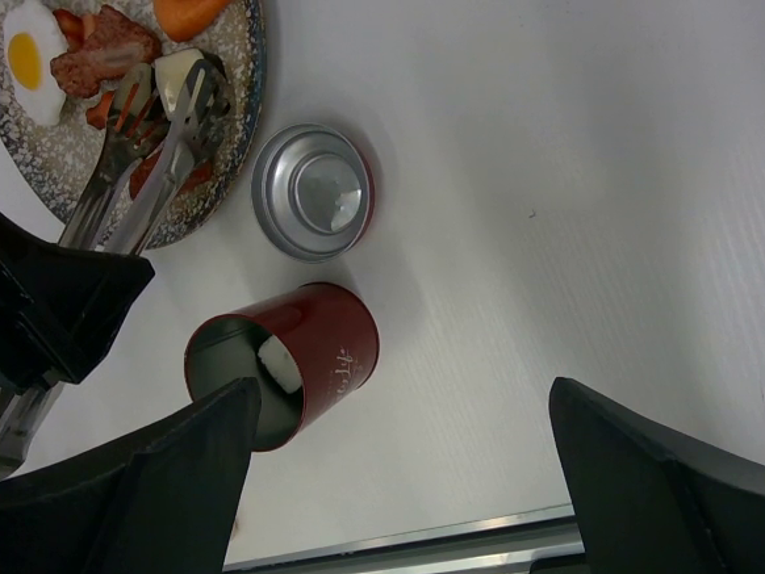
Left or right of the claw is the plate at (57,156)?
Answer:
My answer: left.
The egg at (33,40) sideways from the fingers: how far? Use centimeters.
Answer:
Around 27.3 centimeters to the left.
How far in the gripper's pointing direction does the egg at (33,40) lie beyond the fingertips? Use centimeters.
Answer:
Close to 31.9 centimeters.
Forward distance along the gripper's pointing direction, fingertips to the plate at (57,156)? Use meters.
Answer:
0.297 meters more.
